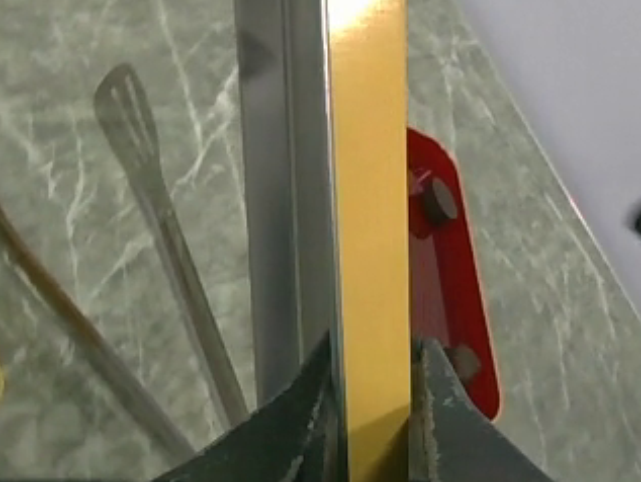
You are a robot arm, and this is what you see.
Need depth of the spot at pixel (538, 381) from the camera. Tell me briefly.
I'd say 23.2 in.
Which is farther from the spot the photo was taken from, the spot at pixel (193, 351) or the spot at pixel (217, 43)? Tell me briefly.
The spot at pixel (217, 43) lies farther out.
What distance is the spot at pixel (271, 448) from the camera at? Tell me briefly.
It's roughly 3.6 in from the lens.
